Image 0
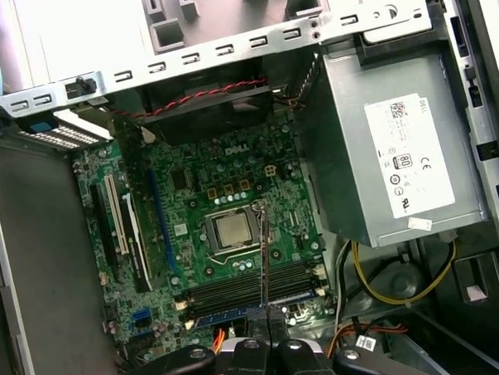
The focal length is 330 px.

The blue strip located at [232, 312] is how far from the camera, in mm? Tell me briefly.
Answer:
About 337 mm from the camera.
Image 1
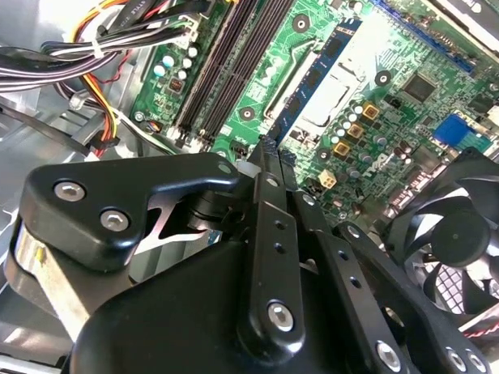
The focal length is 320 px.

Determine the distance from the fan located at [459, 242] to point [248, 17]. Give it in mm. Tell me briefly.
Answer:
Looks like 195 mm.
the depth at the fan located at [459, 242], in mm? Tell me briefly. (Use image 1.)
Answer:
196 mm from the camera.
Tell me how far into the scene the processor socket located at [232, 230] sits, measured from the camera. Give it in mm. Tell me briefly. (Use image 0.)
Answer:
352 mm or so.
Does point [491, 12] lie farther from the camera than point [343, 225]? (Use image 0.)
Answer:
no
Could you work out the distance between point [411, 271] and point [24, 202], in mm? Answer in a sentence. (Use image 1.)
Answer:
It comes to 229 mm.
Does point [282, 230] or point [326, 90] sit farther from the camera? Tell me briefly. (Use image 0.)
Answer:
point [282, 230]
